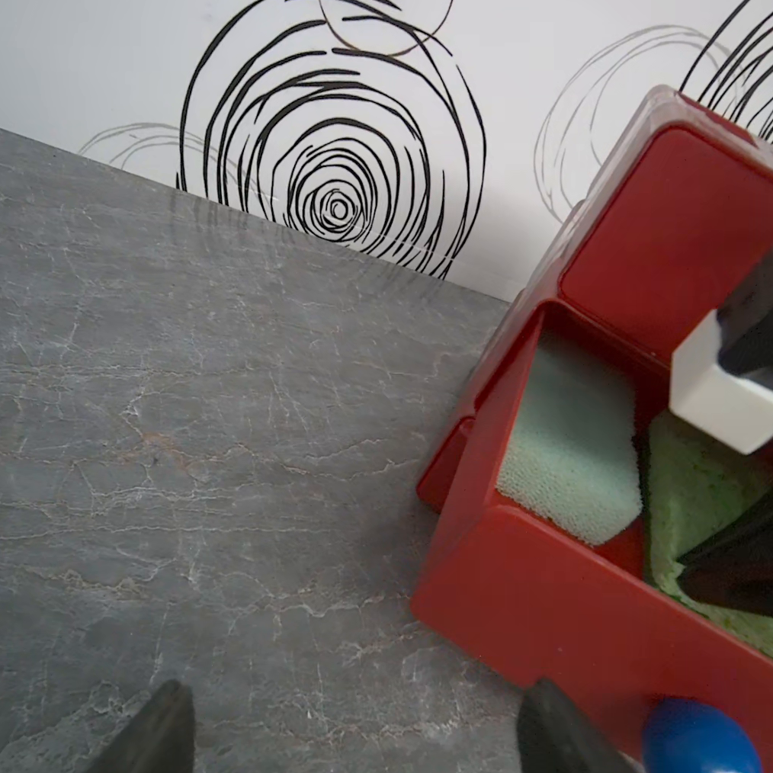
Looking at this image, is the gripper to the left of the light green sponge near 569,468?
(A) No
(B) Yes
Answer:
(B)
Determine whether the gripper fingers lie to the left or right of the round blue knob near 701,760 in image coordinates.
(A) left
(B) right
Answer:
(A)
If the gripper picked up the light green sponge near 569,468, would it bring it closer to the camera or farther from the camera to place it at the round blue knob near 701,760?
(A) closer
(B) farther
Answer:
(A)
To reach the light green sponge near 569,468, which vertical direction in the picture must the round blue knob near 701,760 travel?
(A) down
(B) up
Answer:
(B)
